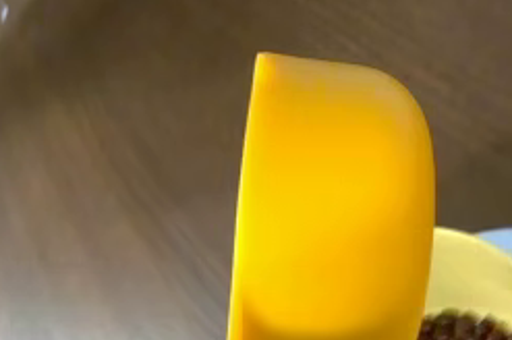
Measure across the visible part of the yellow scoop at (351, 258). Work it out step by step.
True span: about 2.9 cm
Opposite edges: (234, 249), (428, 265)
Span in pixels = sqrt((428 - 234)^2 + (265 - 249)^2) = 195 px
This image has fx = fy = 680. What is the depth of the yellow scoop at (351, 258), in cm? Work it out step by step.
Distance from the camera = focal length * true span / span in pixels = 680 * 2.9 / 195 = 10.1 cm
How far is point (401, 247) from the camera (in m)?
0.096
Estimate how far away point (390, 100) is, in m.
0.106
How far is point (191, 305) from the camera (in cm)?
40.8
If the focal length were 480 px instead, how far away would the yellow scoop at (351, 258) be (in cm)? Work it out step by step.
Distance from the camera = focal length * true span / span in pixels = 480 * 2.9 / 195 = 7.1 cm
